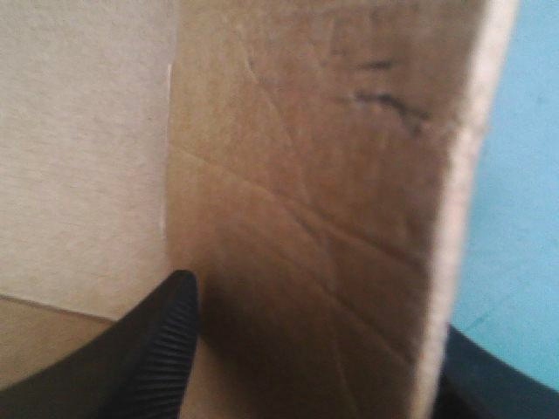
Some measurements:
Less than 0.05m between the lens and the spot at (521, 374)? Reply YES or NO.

NO.

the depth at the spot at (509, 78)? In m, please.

0.145m.

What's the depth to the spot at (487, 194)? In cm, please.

15.3cm.

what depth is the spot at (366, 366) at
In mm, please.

92mm.

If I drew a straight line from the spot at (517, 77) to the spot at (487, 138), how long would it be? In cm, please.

2.2cm.

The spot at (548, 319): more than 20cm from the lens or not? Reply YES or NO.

NO.

